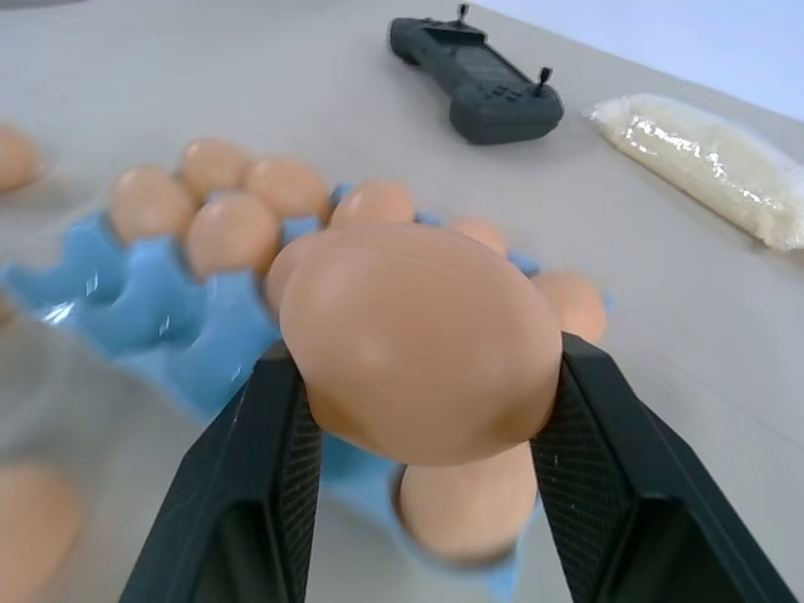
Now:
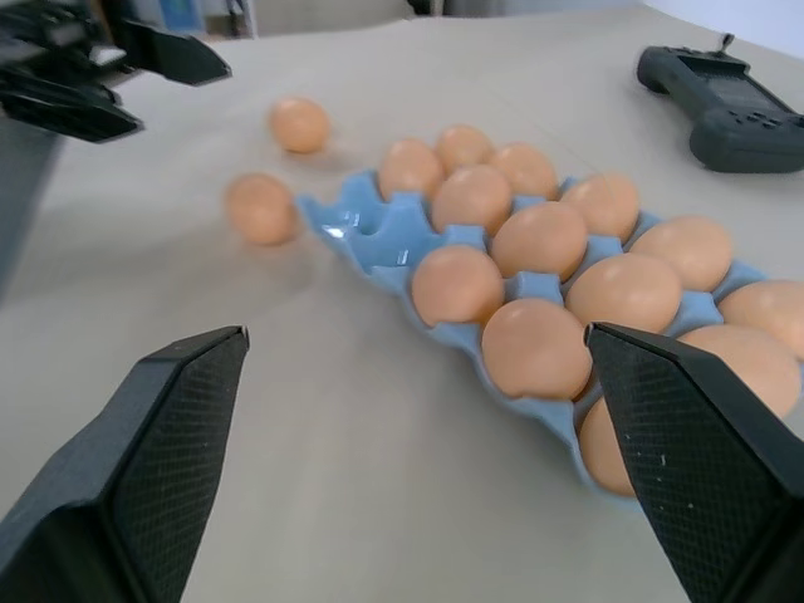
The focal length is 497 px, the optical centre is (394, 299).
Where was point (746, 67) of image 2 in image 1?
[485, 36]
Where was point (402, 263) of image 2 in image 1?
[161, 334]
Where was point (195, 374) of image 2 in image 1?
on the gripper
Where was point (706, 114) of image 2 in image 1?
[459, 91]
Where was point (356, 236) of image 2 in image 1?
[92, 313]
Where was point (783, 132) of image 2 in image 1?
[524, 103]
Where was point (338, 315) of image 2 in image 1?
[91, 421]
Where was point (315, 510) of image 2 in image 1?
out of view
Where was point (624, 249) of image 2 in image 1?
hidden
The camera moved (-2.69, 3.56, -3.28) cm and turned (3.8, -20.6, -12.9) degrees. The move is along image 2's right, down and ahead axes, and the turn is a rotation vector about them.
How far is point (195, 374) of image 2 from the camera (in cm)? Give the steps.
In image 1: it moves with the camera, so can't triangulate
Depth ≈ 7.6 cm
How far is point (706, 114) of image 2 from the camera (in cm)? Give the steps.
In image 1: (459, 91)
Lens distortion: small
Corrected for the turn = (459, 91) rotated by (-3.8, 20.6, 12.9) degrees = (702, 146)
Disparity in y = 146 − 114 = 32 px
Pixels from centre = 146 − 299 = -153 px
Depth = (focal length × move down − pixels from centre × move ahead) ÷ disparity = (497 × 3.56 − (-153) × (-3.28)) ÷ 32 = (1769.32 − 501.84) ÷ 32 = 1267.48 ÷ 32 = 39.6 cm
